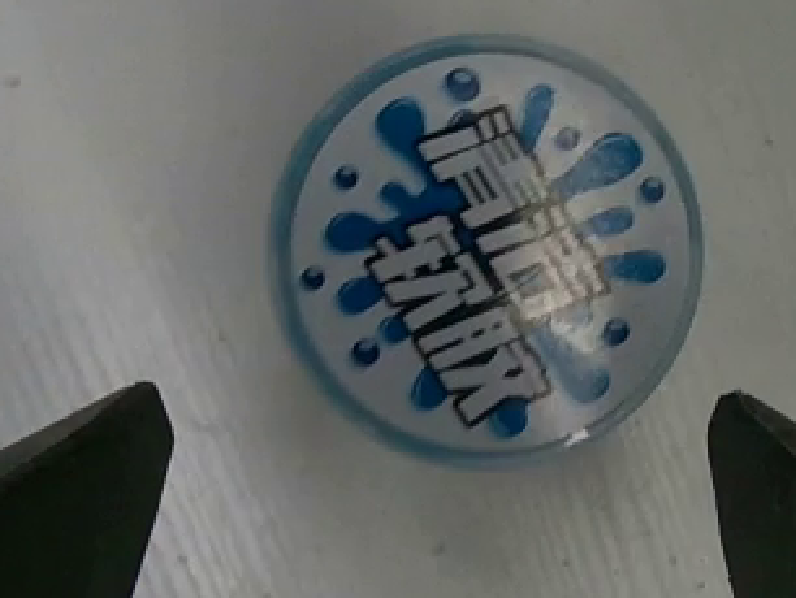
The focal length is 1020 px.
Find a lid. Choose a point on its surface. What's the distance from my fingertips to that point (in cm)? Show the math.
Where the fingertips would meet: pixel (436, 415), depth ≈ 14.9 cm
Lid: pixel (487, 232), depth ≈ 14.7 cm
Ahead = object depth − fingertip depth = 14.7 − 14.9 = -0.2 cm
Right of the fingertips ≈ 0.7 cm
Down from the fingertips ≈ -2.7 cm
Total distance = √(ahead² + right² + down²) = √((-0.2)² + 0.7² + (-2.7)²) = 2.8 cm
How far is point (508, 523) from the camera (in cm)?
22.2
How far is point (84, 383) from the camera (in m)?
0.213
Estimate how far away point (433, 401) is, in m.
0.148
